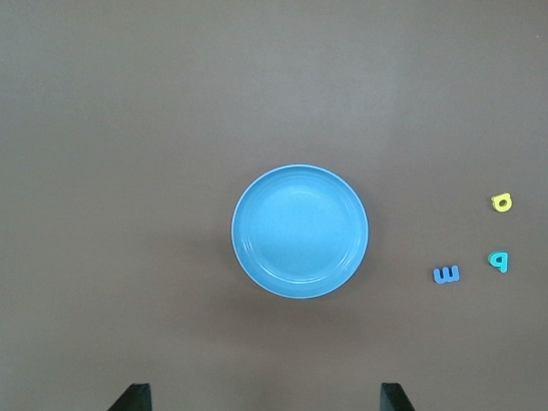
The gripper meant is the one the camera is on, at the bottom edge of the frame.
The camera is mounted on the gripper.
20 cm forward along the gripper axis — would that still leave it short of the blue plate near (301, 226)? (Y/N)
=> Y.
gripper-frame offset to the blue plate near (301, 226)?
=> Shift 24 mm to the right, 54 mm up and 424 mm forward.
